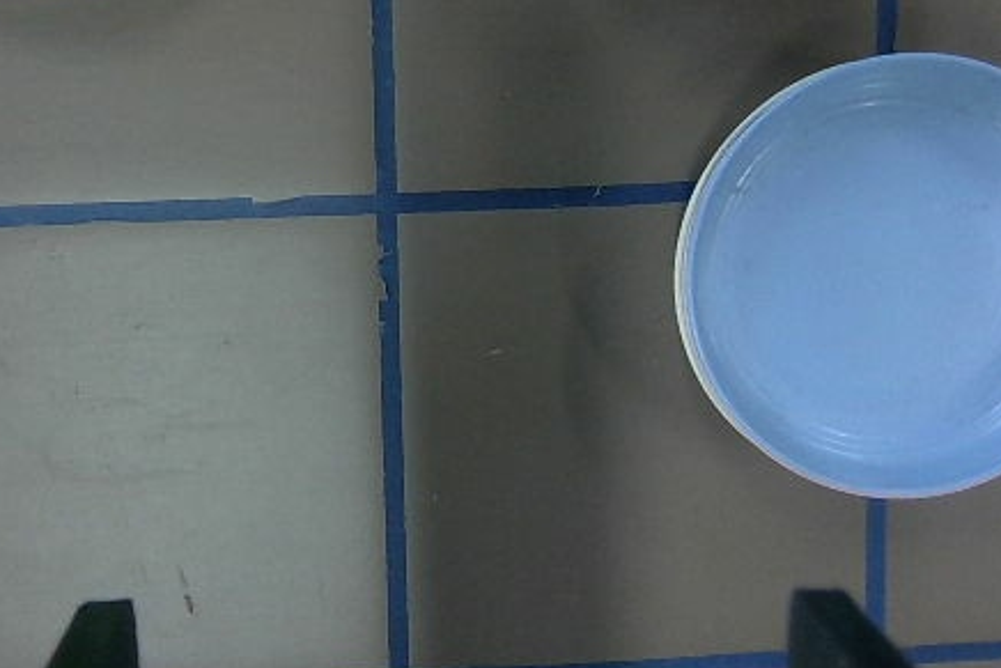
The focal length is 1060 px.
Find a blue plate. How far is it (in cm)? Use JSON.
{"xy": [889, 267], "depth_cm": 51.0}
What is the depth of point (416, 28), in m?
0.50
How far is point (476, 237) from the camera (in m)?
0.51
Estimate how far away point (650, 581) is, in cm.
53.1
